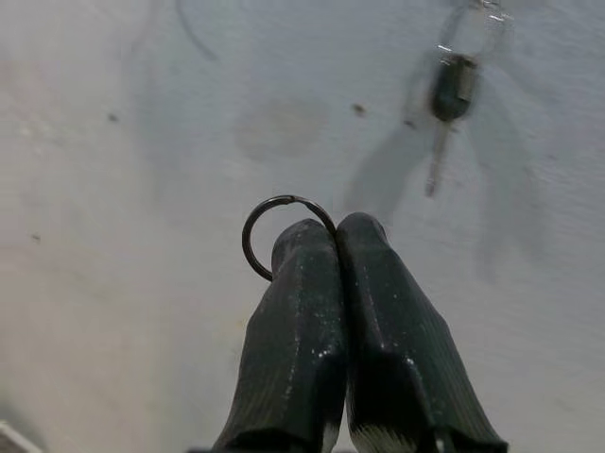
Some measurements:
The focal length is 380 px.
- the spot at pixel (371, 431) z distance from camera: 7 cm.
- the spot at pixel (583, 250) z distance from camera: 19 cm.
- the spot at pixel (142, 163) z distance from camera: 32 cm.
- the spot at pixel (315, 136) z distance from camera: 24 cm.
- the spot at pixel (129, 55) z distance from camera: 29 cm.
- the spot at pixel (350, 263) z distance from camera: 8 cm.
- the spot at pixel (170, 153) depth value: 30 cm.
